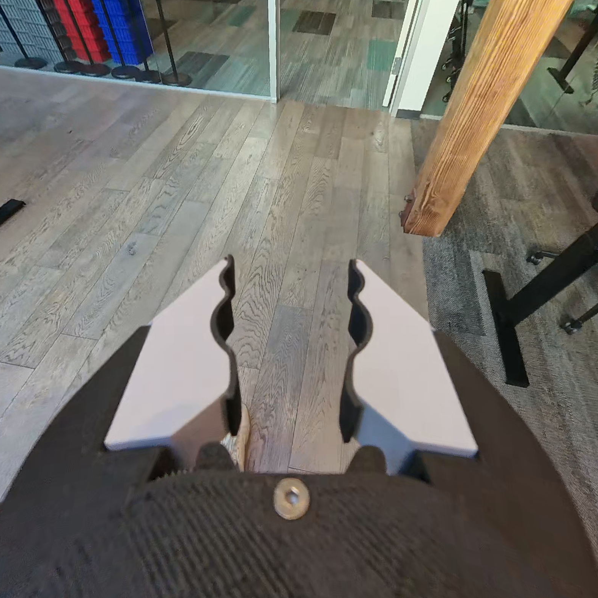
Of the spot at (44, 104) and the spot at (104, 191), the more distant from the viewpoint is the spot at (44, 104).
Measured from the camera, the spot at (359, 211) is 5.7 ft away.
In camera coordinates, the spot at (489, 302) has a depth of 4.7 ft.
